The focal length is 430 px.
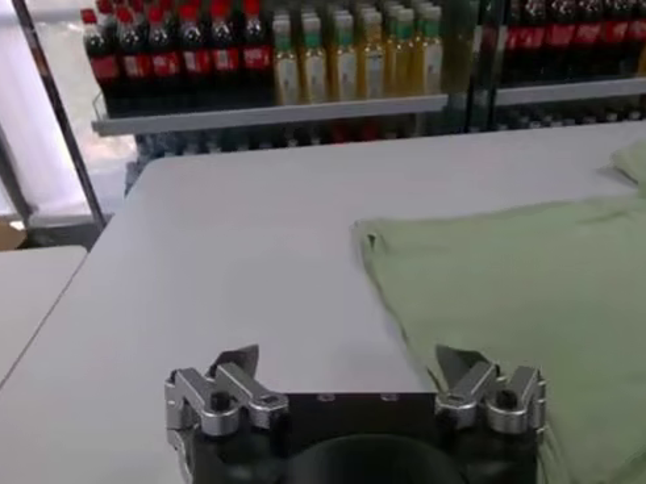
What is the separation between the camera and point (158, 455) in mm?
267

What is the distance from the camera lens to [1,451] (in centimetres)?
27.5

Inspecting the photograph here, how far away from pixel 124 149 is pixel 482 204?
1.49m

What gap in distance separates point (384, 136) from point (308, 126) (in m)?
0.23

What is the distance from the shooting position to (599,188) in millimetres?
528

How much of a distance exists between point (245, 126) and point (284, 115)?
10.28 inches

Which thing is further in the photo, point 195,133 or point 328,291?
point 195,133

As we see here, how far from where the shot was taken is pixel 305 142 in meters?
1.33

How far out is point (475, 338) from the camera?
331 mm

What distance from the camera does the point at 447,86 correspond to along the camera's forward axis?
108.4 cm

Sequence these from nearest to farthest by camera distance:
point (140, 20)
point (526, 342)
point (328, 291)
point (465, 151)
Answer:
point (526, 342) < point (328, 291) < point (465, 151) < point (140, 20)

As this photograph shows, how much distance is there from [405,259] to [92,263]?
1.049 ft

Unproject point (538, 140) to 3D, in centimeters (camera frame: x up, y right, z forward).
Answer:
(15.6, 33.1, 65.9)

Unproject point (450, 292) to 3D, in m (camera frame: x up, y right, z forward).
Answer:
(-0.045, 0.112, 0.379)

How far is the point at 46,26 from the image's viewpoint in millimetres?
1413

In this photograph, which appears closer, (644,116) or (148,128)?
(148,128)

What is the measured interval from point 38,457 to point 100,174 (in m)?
1.63

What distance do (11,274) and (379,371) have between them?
0.38 metres

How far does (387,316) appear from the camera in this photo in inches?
14.28

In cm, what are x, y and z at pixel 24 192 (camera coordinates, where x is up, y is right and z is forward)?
(20.9, -127.0, 183.2)

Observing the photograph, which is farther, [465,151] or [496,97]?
[496,97]

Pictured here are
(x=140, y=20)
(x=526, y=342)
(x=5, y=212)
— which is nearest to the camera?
(x=526, y=342)

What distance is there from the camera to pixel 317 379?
310 mm
